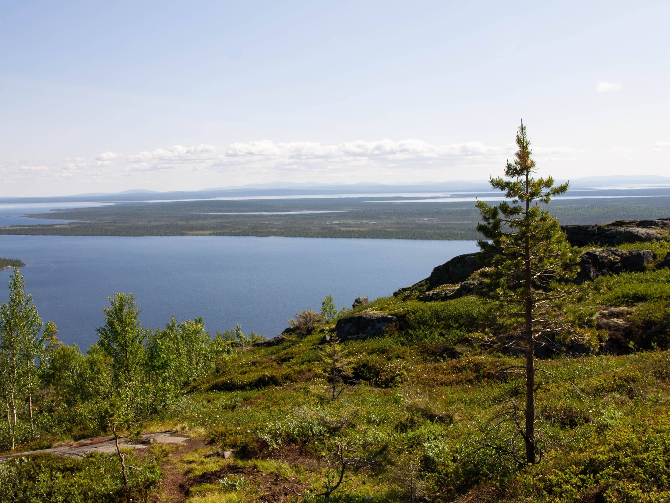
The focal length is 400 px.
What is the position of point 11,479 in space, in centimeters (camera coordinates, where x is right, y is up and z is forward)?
(-745, -526, 929)

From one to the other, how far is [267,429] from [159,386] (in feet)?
49.3

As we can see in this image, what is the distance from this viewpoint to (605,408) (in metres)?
10.4

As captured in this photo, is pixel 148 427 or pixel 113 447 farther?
pixel 148 427

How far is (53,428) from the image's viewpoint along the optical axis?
37211 millimetres

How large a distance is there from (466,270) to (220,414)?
870 inches

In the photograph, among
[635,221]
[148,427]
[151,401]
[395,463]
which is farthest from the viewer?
[635,221]

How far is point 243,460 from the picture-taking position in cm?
1166

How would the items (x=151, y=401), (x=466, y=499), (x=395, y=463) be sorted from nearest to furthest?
1. (x=466, y=499)
2. (x=395, y=463)
3. (x=151, y=401)

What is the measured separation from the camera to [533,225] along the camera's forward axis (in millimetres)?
8043

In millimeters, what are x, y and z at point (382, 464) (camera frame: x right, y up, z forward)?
(1239, -5590, 10581)

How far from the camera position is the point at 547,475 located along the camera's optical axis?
7.84m

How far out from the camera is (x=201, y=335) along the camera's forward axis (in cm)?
5238

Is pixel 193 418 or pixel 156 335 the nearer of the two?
pixel 193 418

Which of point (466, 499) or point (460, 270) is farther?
point (460, 270)

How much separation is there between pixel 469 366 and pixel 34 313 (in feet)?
121

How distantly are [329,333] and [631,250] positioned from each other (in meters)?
19.2

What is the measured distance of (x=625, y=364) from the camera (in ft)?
45.0

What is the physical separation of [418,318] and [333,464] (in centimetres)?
1310

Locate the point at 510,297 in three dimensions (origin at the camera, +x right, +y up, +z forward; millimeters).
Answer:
(3752, -993, 8651)

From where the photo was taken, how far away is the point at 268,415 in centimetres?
1534

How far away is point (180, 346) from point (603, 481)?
4624 cm

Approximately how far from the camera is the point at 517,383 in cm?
1449
